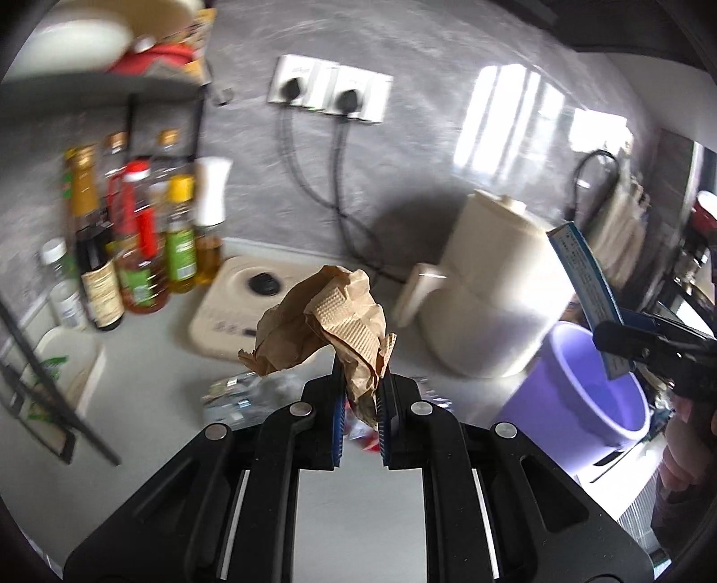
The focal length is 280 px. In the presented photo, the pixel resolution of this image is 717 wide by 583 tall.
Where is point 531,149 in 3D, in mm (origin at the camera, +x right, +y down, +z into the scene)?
(345, -275, 416)

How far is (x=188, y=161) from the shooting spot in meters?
0.345

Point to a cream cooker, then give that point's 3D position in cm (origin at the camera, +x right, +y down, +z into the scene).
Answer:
(251,305), at (-15.1, 2.5, 37.3)

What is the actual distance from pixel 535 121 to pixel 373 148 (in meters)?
0.338

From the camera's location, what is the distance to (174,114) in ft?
1.025

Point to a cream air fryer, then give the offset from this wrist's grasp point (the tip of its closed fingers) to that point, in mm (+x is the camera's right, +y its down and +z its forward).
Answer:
(493, 287), offset (175, -35, 193)

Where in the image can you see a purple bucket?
(596, 395)

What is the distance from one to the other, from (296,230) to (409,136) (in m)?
0.255

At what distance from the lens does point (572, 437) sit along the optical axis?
0.176 meters

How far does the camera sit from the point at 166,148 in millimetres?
308

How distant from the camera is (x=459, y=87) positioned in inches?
13.88

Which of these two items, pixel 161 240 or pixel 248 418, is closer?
pixel 248 418

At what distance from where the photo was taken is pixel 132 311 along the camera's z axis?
0.307m

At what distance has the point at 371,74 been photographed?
1.090ft

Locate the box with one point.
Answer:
[583, 274]

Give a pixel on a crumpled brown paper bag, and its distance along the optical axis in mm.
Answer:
(323, 319), 82 mm

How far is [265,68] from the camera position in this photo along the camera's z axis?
310 mm

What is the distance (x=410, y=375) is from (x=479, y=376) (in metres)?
0.117

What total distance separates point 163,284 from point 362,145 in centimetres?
37.8

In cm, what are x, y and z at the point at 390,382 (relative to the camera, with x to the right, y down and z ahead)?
(1.1, 3.2, 9.0)

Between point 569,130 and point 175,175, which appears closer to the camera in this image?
point 175,175

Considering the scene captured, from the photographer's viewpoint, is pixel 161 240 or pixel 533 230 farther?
pixel 161 240
